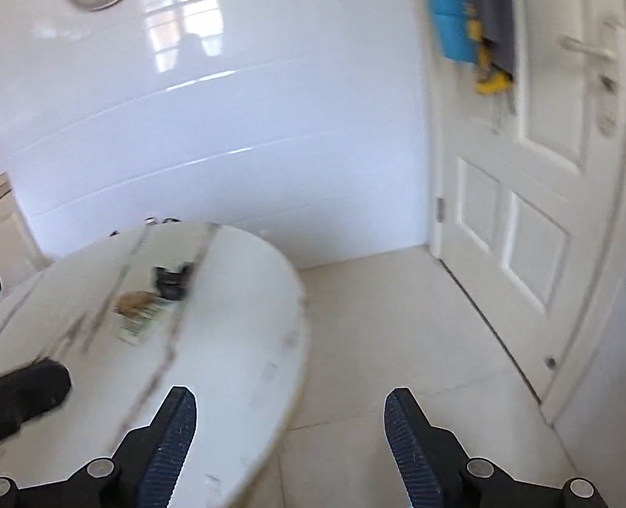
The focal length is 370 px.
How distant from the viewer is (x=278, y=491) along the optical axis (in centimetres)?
77.8

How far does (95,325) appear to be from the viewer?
37.0cm

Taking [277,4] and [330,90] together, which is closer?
[277,4]

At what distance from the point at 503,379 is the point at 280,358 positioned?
3.133 feet

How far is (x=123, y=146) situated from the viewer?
117.7 centimetres

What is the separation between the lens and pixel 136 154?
1203 mm

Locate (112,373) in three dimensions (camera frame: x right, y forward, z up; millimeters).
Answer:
(-190, 302, -109)

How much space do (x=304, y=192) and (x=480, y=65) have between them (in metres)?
0.826

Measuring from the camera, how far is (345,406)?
0.979 m

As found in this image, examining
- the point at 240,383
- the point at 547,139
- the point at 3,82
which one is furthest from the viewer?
the point at 3,82

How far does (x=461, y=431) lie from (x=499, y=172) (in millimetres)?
728

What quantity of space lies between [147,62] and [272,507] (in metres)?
1.392

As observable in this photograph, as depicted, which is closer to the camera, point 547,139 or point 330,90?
point 547,139

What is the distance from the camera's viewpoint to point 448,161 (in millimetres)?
1251

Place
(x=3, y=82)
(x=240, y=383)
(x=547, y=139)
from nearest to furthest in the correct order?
(x=240, y=383) < (x=547, y=139) < (x=3, y=82)

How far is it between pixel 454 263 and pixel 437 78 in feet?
2.290

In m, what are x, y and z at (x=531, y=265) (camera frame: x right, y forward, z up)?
(0.595, 0.890, -0.013)

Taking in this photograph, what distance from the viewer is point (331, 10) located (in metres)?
1.081

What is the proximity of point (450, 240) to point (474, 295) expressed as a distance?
23.8 centimetres

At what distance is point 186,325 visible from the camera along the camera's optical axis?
34.6cm

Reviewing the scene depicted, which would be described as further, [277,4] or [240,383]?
[277,4]

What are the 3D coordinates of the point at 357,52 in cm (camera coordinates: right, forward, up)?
(16.6, 117.2, 71.9)

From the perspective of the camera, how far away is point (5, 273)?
1.042 m
